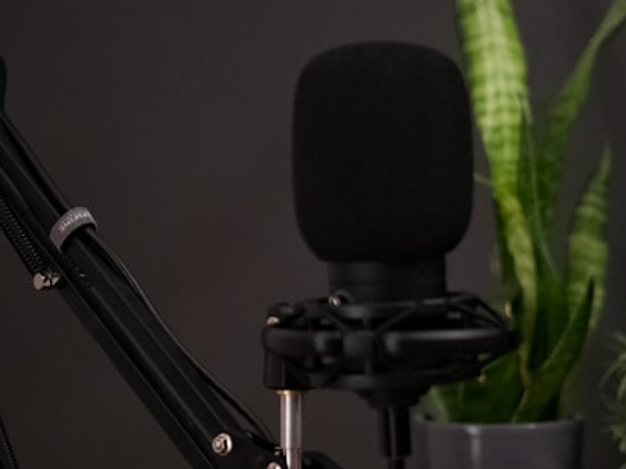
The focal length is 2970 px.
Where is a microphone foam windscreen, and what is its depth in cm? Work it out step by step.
Location: (383, 154)
Endpoints: (381, 43), (384, 261)
Span in the image = √((384 - 381)² + (261 - 43)²) = 218 px
True span ≈ 9.9 cm
Depth = focal length · true span / span in the image = 2970 · 9.9 / 218 = 134.9 cm
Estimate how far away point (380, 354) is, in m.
1.325
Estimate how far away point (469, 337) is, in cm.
133.7
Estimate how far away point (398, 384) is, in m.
1.336
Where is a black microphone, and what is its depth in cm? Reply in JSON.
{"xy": [376, 244], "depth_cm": 134.2}
